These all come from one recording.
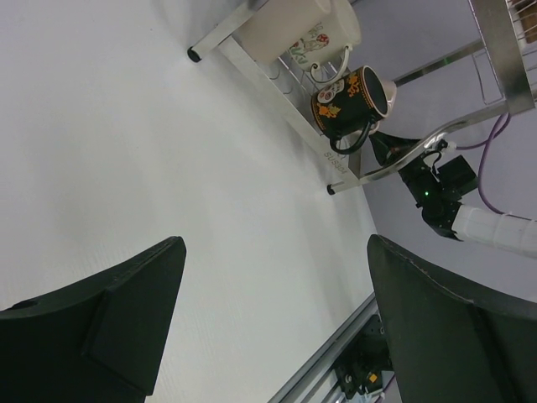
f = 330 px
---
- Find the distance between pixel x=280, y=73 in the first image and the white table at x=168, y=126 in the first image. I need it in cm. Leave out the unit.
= 25.3
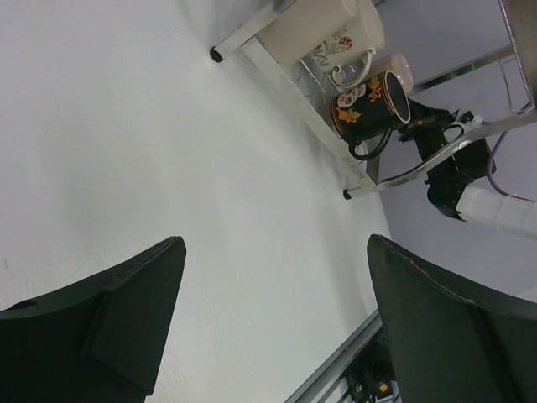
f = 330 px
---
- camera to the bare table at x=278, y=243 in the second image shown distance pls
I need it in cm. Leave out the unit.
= 50.8
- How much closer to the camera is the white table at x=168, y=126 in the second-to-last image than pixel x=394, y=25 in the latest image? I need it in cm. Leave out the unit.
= 37.9
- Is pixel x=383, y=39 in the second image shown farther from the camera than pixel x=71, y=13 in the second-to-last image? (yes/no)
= Yes.
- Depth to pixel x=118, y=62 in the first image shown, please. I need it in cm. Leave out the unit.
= 39.9
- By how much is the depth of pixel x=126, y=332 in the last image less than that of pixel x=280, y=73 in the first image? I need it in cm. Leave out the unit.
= 49.3
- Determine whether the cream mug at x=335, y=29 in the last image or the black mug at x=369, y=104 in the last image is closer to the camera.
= cream mug
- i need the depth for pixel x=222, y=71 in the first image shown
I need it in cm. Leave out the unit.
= 53.9
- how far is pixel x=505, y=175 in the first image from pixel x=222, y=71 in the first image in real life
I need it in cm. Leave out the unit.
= 63.1
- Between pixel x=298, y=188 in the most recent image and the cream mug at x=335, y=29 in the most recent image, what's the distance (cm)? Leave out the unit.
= 25.5
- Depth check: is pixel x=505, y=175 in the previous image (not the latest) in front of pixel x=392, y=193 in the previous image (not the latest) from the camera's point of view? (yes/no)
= Yes.
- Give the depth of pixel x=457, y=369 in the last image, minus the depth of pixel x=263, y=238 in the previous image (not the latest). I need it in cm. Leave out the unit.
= -44.1
